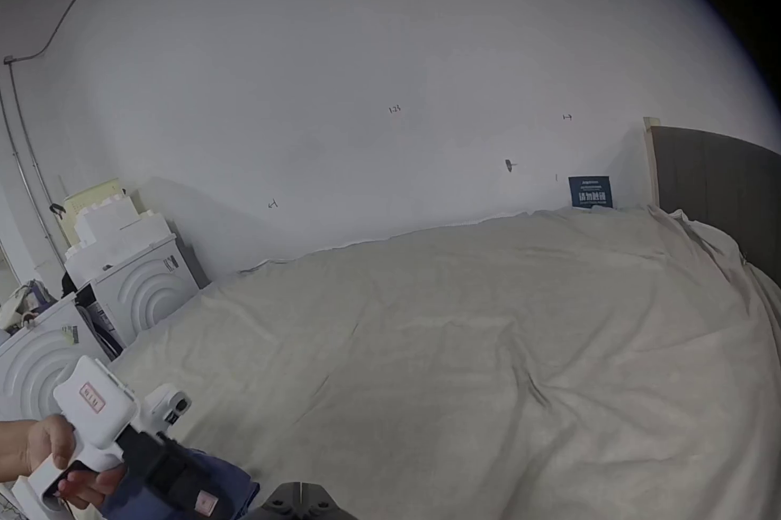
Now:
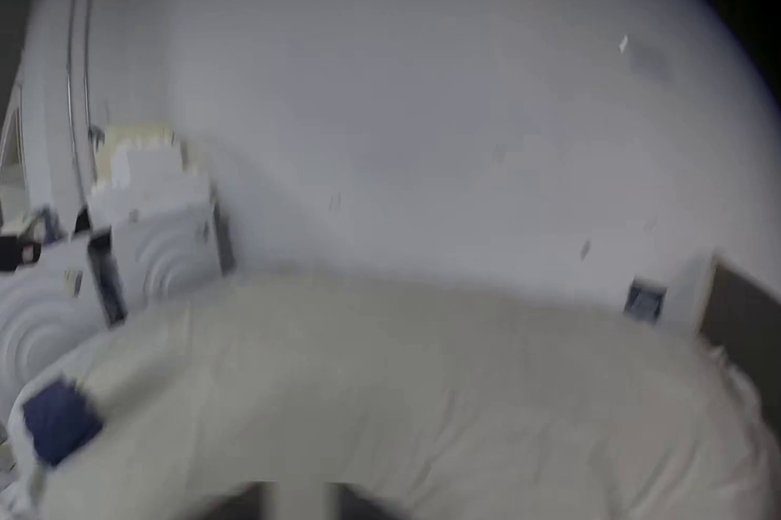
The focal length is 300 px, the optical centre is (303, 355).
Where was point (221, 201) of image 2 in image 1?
[180, 231]
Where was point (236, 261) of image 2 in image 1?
[208, 276]
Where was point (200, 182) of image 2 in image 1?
[157, 220]
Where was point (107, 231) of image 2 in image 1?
[88, 286]
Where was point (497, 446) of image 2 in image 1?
[394, 354]
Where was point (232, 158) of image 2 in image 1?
[177, 191]
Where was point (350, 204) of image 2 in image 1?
[284, 197]
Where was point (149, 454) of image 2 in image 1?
hidden
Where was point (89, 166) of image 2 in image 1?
[60, 235]
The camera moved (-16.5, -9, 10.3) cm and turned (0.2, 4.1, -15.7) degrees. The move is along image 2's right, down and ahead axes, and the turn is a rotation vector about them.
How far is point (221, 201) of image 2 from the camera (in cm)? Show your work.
In image 1: (180, 231)
Lens distortion: too large to triangulate
Depth: about 141.0 cm
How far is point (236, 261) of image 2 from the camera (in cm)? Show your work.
In image 1: (208, 276)
Lens distortion: small
Without the rotation = (208, 276) rotated by (-0.2, -4.1, 15.7) degrees = (210, 249)
Shift in x = 210 - 236 = -26 px
Pixels from centre = 210 - 303 = -93 px
Depth = (focal length * move right - pixels from centre * move ahead) / shift = (300 * (-16.5) - (-93) * 10.3) / (-26) = (-4950 - (-957.9)) / (-26) = -3992.1 / (-26) = 153.5 cm
